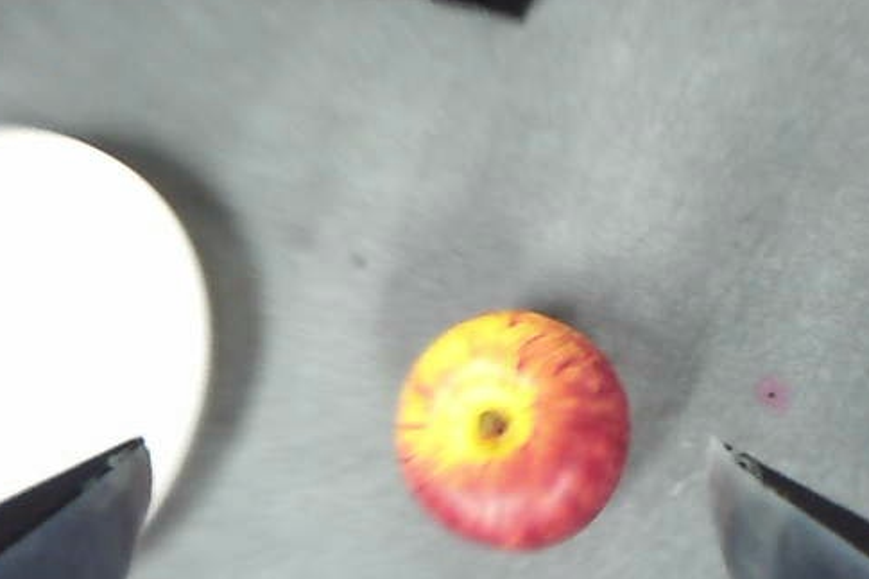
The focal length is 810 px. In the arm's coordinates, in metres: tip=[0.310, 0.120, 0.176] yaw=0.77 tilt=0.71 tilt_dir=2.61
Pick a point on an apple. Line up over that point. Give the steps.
Apple: at (515, 429)
Spot straight below the gripper: (520, 501)
Offset right in the picture ≈ -0.002 m
Offset up in the picture ≈ 0.020 m
Picture right, in the arm's axes = (cos(yaw), sin(yaw)) = (cos(0.77), sin(0.77)) = (0.718, 0.696)
Picture up, in the arm's axes = (-sin(yaw), cos(yaw)) = (-0.696, 0.718)
Move = offset right × picture right + offset up × picture up = -0.002 × (0.718, 0.696) + 0.020 × (-0.696, 0.718) = (-0.015, 0.013) m
Goal = tip + move = (0.310, 0.120) + (-0.015, 0.013) = (0.295, 0.133) m
Distance to move = √((-0.015)² + 0.013²) = 0.01985 m
Lined up before the move (within 0.02 m)? 0.01985 < 0.02, so yes
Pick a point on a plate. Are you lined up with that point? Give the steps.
Plate: at (13, 325)
Spot straight below the gripper: (520, 501)
Offset right in the picture ≈ -0.218 m
Offset up in the picture ≈ 0.075 m
Picture right, in the arm's axes = (cos(yaw), sin(yaw)) = (cos(0.77), sin(0.77)) = (0.718, 0.696)
Picture up, in the arm's axes = (-sin(yaw), cos(yaw)) = (-0.696, 0.718)
Move = offset right × picture right + offset up × picture up = -0.218 × (0.718, 0.696) + 0.075 × (-0.696, 0.718) = (-0.209, -0.098) m
Goal = tip + move = (0.310, 0.120) + (-0.209, -0.098) = (0.101, 0.022) m
Distance to move = √((-0.209)² + (-0.098)²) = 0.231 m
Lined up (within 0.02 m)? 0.231 ≥ 0.02, so no
